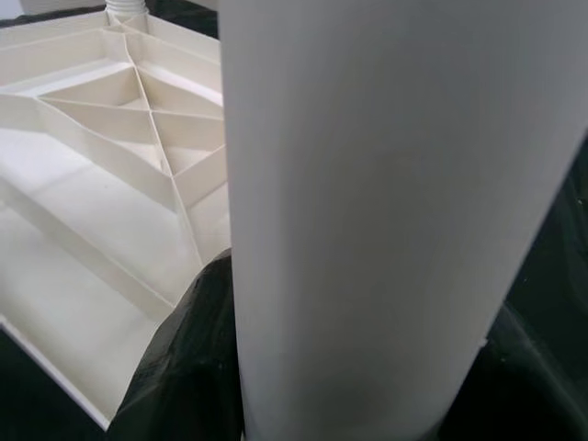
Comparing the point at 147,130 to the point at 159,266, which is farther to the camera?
the point at 147,130

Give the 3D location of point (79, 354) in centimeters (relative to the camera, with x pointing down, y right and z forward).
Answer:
(6.0, -9.3, 16.0)

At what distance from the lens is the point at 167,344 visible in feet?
0.19

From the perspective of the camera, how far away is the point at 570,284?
0.745 feet

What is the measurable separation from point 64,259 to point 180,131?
0.12 m

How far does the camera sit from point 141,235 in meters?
0.22

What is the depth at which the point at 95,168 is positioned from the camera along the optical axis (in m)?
0.25

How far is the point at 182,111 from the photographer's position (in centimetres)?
31.9

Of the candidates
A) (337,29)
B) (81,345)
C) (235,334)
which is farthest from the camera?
(81,345)

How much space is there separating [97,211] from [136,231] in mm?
28

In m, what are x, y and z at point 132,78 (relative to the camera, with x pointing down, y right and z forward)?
(-0.126, -0.149, 0.342)

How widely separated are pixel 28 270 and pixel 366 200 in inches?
8.08

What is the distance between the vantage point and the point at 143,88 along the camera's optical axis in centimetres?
33.5

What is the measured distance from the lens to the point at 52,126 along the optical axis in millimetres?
276

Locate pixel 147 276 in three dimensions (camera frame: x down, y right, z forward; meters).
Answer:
(0.032, -0.077, 0.196)

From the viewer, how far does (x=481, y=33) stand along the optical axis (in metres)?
0.04

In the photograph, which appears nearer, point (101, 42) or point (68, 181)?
point (68, 181)

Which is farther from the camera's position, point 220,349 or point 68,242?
point 68,242

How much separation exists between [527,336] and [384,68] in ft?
0.15

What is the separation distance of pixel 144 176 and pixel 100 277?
78 mm

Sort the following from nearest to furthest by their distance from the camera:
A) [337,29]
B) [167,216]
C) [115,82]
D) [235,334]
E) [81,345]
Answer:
[337,29], [235,334], [81,345], [167,216], [115,82]

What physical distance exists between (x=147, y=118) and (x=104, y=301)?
154mm

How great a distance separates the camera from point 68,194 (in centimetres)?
23.1
